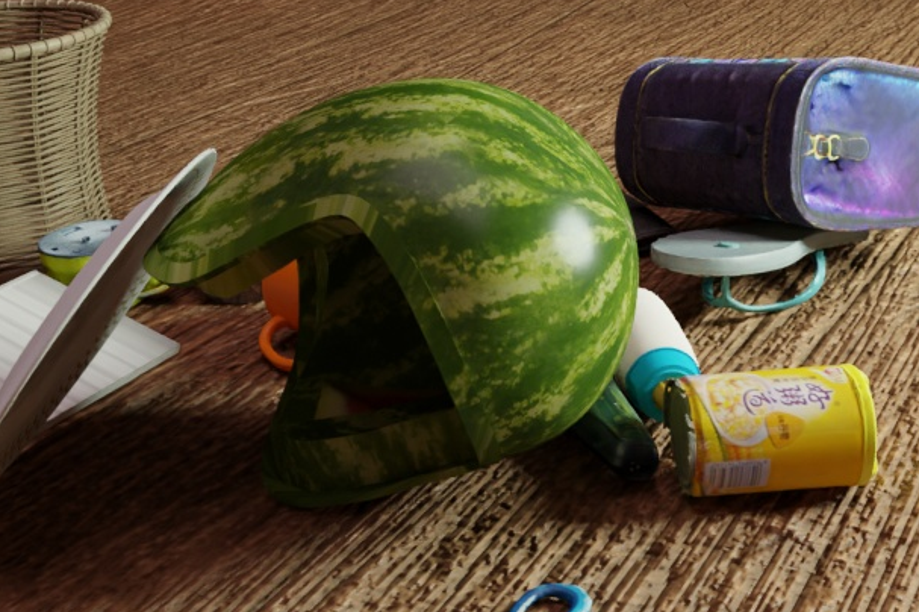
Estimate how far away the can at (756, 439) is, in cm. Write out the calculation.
Edges: (670, 437), (876, 423)
True span ≈ 11.3 cm
Apparent span = sqrt((876 - 670)^2 + (437 - 423)^2) = 206 px
Focal length ≈ 1390 px
Distance from the camera = focal length * true span / apparent span = 1390 * 11.3 / 206 = 76.2 cm
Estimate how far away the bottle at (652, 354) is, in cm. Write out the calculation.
Edges: (671, 310), (642, 416)
True span ≈ 6.8 cm
Apparent span = sqrt((671 - 642)^2 + (416 - 310)^2) = 110 px
Distance from the camera = focal length * true span / apparent span = 1390 * 6.8 / 110 = 85.9 cm
